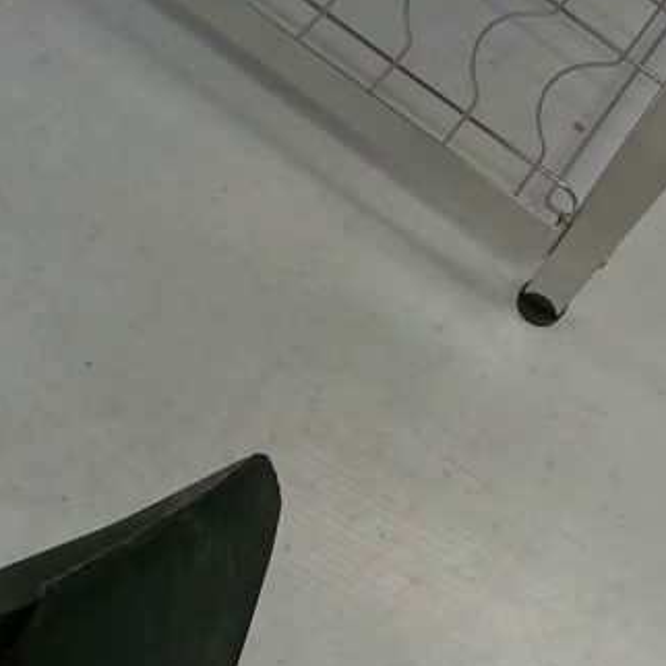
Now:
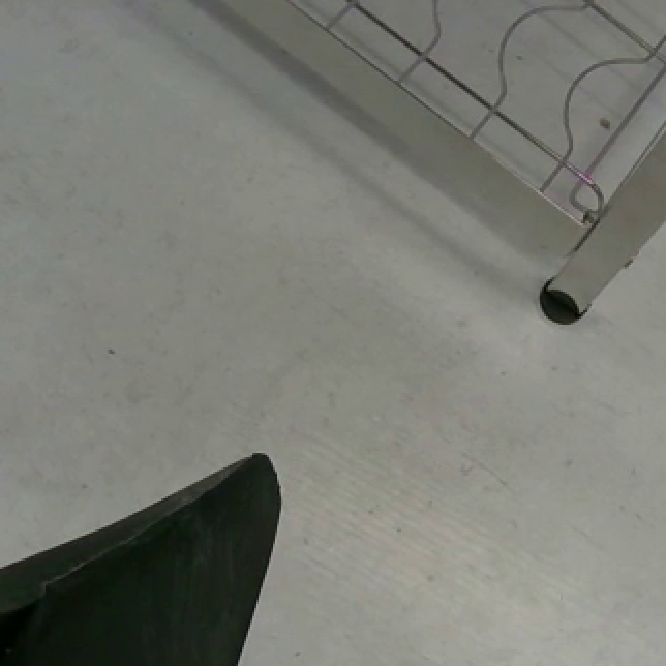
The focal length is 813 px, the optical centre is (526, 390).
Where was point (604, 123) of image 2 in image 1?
[578, 126]
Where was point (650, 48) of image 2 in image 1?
[621, 51]
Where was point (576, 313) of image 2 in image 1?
[553, 315]
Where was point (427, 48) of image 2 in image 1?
[399, 55]
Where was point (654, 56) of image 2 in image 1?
[625, 59]
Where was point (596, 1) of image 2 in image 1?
[566, 5]
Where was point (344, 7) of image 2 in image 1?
[315, 16]
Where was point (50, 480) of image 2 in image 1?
[29, 494]
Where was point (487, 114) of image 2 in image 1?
[460, 120]
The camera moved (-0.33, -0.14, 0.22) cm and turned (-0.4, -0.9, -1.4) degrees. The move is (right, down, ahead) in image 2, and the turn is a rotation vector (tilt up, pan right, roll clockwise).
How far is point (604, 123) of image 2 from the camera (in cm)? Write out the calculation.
Same point in image 1: (578, 126)
Lens distortion: small
With the camera's turn undone = (578, 126) rotated by (0.4, 0.9, 1.4) degrees = (597, 121)
Shift in x = 597 - 604 = -7 px, too small to triangulate
Depth by eye: about 42.3 cm
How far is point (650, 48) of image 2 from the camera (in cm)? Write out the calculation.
Same point in image 1: (621, 51)
Lens distortion: small
With the camera's turn undone = (621, 51) rotated by (0.4, 0.9, 1.4) degrees = (643, 46)
Shift in x = 643 - 650 = -7 px, too small to triangulate
Depth by eye: about 43.9 cm
